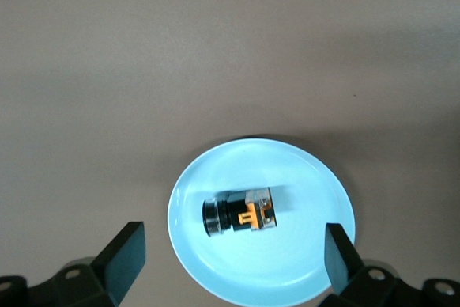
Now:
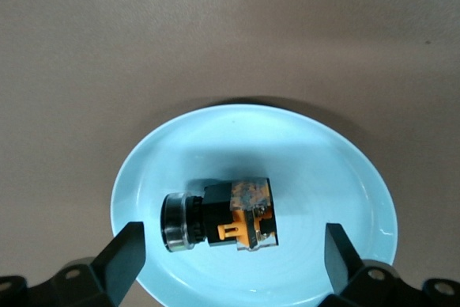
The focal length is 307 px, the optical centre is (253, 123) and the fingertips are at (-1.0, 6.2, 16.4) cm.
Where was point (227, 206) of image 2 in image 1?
[243, 202]
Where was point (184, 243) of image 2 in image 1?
[218, 229]
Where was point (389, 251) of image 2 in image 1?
[352, 233]
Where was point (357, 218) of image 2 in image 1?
[330, 210]
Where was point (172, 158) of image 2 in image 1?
[206, 177]
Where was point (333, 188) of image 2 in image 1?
[311, 190]
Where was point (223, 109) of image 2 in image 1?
[237, 143]
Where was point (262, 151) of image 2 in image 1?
[263, 168]
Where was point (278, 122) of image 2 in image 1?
[273, 149]
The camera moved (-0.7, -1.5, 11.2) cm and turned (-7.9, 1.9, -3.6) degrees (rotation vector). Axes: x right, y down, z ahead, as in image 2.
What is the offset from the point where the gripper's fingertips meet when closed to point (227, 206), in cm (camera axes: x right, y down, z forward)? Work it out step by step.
Same point in image 1: (243, 202)
Lens distortion: small
With the camera's turn undone = (243, 202) rotated by (7.9, -1.9, 3.6) degrees = (230, 157)
Disparity in y = 157 - 206 = -49 px
Pixels from centre = 157 - 123 = 34 px
Depth = (focal length * move down - pixels from centre * move ahead) / disparity = (307 * (-1.5) - 34 * 11.2) / (-49) = (-460.5 - 380.8) / (-49) = -841.3 / (-49) = 17.2 cm
Right of the camera = (x - centre x) * depth / focal length = (227 - 253) * 17.2 / 307 = -1.5 cm
Down from the camera = (y - centre y) * depth / focal length = (206 - 123) * 17.2 / 307 = 4.7 cm
Offset = (right, down, depth) - fingertips = (-1.5, 4.7, 17.2) - (-1.0, 6.2, 16.4) = (-0.5, -1.5, 0.8) cm
Between the fingers? maybe
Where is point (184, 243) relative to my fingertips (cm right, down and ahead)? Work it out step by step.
Same point in image 1: (218, 229)
Lens distortion: small
With the camera's turn undone = (218, 229) rotated by (7.9, -1.9, 3.6) degrees = (204, 181)
Disparity in y = 181 - 243 = -62 px
Pixels from centre = 181 - 123 = 58 px
Depth = (focal length * move down - pixels from centre * move ahead) / disparity = (307 * (-1.5) - 58 * 11.2) / (-62) = (-460.5 - 649.6) / (-62) = -1110.1 / (-62) = 17.9 cm
Right of the camera = (x - centre x) * depth / focal length = (184 - 253) * 17.9 / 307 = -4.0 cm
Down from the camera = (y - centre y) * depth / focal length = (243 - 123) * 17.9 / 307 = 7.0 cm
Offset = (right, down, depth) - fingertips = (-4.0, 7.0, 17.9) - (-1.0, 6.2, 16.4) = (-3.0, 0.8, 1.5) cm
Between the fingers? maybe
